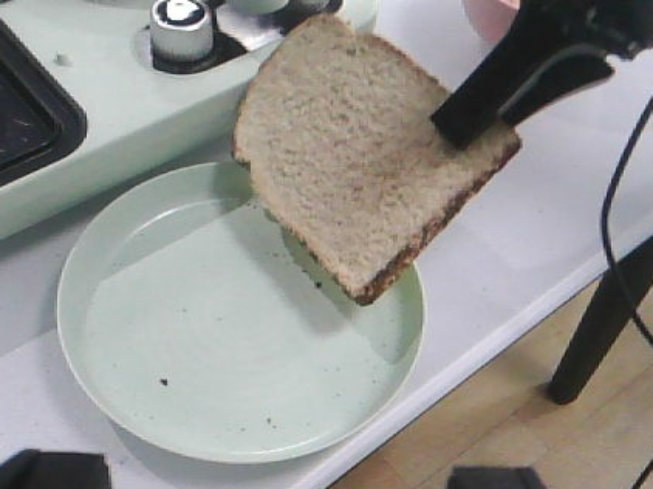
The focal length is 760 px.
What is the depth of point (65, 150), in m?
0.38
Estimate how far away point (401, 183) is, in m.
0.36
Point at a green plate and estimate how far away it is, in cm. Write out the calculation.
Pixel: (211, 336)
Edge pixels: (80, 237), (377, 413)
Apparent size = √((377 - 80)² + (413 - 237)²) = 345 px
Physical size ≈ 17.9 cm
Depth = focal length × physical size / apparent size = 760 × 17.9 / 345 = 39.4 cm
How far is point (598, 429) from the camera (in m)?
1.28
